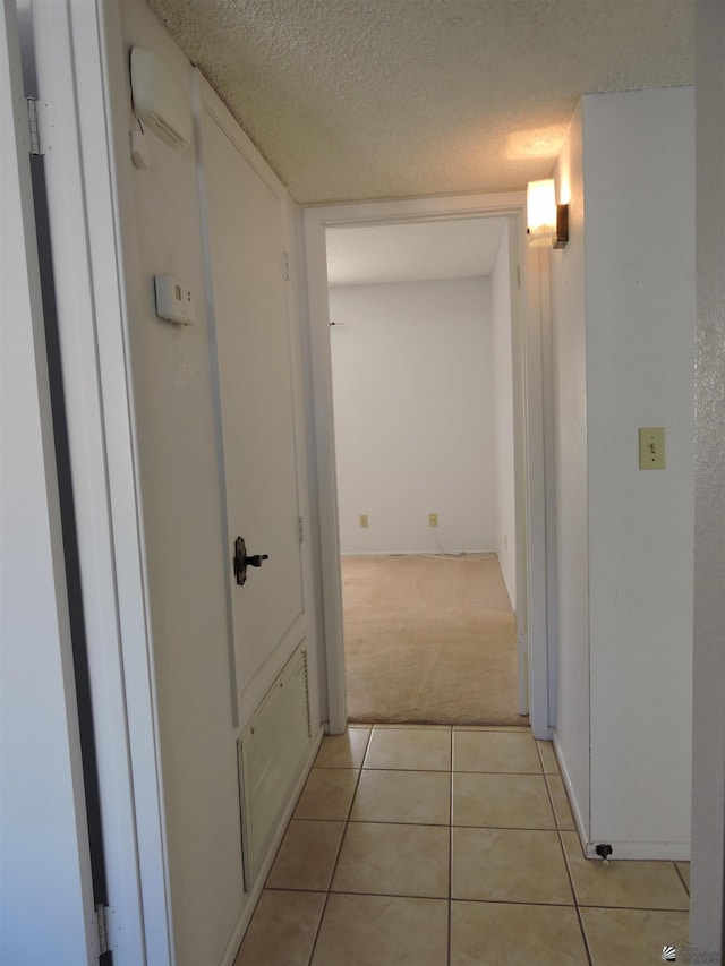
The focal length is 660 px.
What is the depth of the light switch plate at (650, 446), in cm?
182.0
